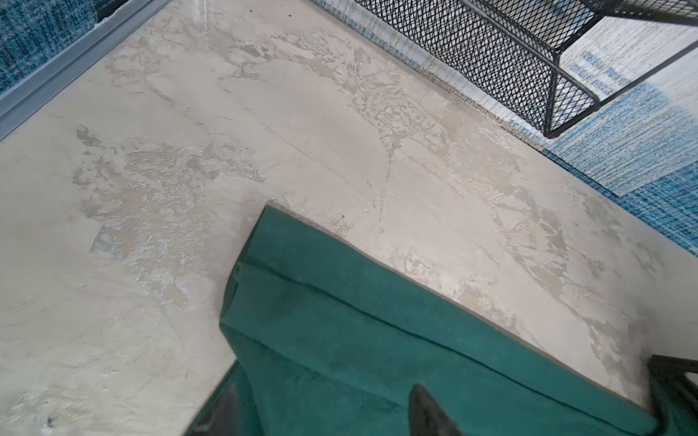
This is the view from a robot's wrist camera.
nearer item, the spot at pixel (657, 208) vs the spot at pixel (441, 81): spot at pixel (441, 81)
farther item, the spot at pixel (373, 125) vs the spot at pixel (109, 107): spot at pixel (373, 125)
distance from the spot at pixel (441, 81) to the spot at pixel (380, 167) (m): 0.172
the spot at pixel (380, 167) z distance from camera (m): 0.305
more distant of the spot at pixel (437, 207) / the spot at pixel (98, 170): spot at pixel (437, 207)
